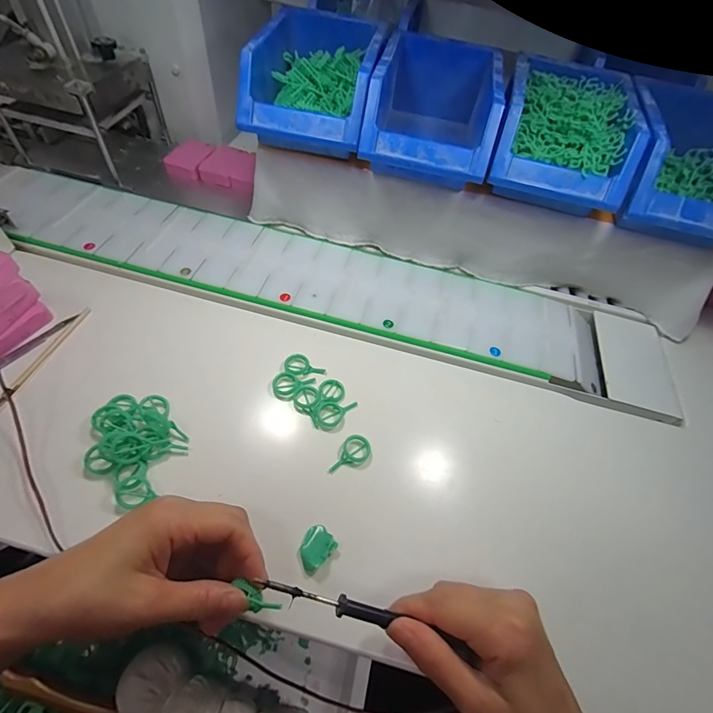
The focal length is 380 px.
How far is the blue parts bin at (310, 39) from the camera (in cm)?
41.5
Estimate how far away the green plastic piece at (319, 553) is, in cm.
28.0
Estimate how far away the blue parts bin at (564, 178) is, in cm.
39.6
